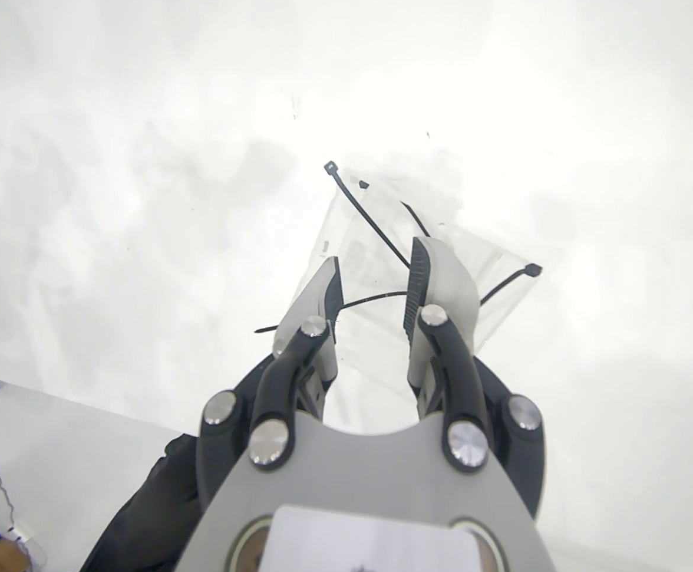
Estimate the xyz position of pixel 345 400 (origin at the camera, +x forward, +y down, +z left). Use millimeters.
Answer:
(214, 86, -1)

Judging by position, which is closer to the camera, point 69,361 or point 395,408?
point 395,408

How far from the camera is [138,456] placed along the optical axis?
6.303 ft

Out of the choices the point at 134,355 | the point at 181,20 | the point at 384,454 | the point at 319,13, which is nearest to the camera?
the point at 384,454

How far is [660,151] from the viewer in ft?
0.319

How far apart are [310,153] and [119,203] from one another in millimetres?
162

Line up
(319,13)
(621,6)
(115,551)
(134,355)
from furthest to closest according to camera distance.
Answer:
1. (115,551)
2. (134,355)
3. (319,13)
4. (621,6)

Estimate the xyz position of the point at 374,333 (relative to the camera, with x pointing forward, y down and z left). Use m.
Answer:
(0.183, 0.031, -0.020)

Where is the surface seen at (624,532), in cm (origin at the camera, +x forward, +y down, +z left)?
(17.6, 16.4, -18.7)

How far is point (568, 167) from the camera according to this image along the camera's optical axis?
111 mm

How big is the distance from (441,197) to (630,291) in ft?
0.356

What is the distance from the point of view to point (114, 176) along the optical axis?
0.671 feet

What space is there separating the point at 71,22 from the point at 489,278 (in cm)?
31.1

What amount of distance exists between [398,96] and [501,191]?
7.3 cm

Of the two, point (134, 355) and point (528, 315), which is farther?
point (134, 355)

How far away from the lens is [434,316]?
8.5 cm

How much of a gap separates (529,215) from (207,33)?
207mm

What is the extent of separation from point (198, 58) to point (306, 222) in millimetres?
114

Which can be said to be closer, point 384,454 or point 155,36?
point 384,454

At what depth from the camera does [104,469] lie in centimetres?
211.6

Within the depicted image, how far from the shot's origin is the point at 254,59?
14.1 centimetres

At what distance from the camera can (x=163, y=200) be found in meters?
0.198

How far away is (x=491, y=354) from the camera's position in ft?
0.527
